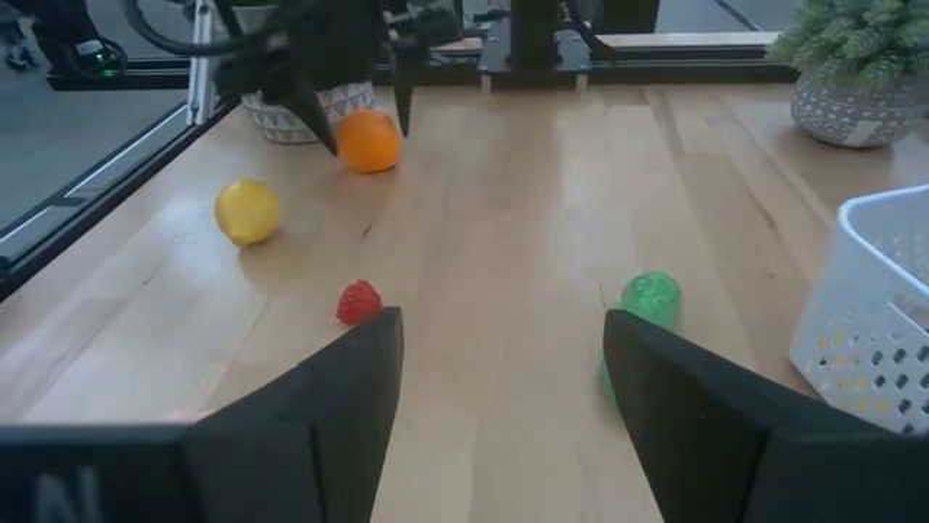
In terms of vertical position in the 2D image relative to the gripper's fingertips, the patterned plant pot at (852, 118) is further up.
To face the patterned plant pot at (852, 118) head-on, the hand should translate 30.2 centimeters to the right and 2.8 centimeters up.
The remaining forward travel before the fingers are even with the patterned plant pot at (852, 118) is 29.5 centimeters.
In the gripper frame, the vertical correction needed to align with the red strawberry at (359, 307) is 6.8 centimeters down.
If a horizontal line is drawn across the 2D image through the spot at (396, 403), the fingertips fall above it.
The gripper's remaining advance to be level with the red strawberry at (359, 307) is 15.1 centimeters.
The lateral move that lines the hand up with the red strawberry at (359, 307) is 7.1 centimeters to the left.
